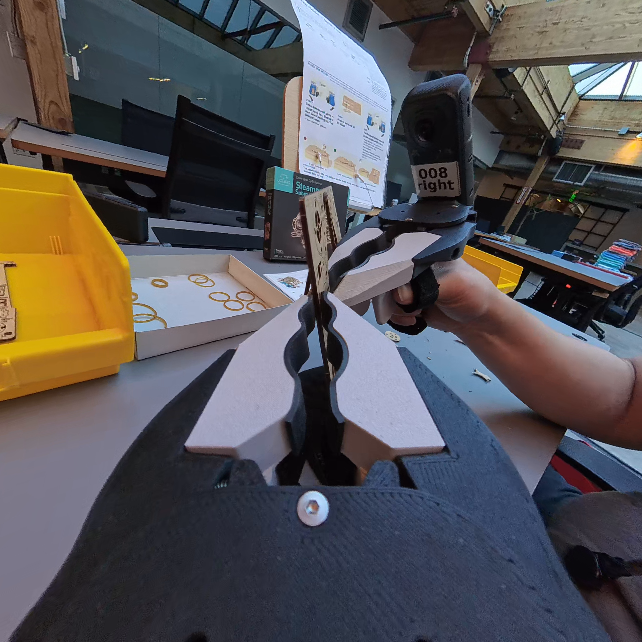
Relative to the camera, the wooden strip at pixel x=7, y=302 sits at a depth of 26 cm.
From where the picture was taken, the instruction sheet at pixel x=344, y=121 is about 63 cm away.
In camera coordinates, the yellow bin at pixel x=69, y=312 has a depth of 27 cm.
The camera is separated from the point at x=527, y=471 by 26 cm.
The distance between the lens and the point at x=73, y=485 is 16 cm.
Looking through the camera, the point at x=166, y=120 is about 211 cm away.
